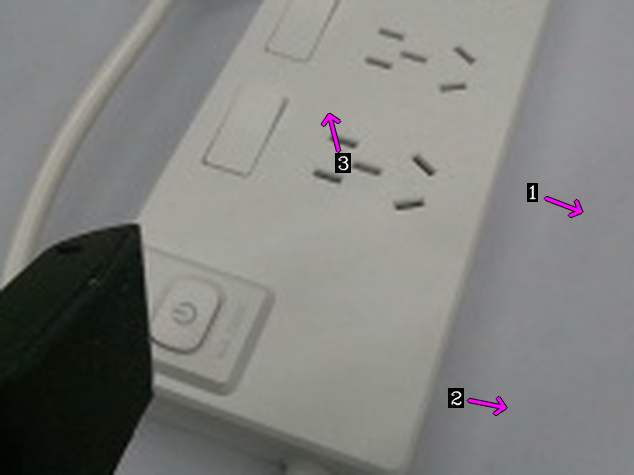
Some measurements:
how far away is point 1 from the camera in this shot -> Approximately 8.9 inches
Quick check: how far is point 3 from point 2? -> Approximately 3.7 inches
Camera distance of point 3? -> Approximately 8.4 inches
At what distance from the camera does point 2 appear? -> Approximately 7.7 inches
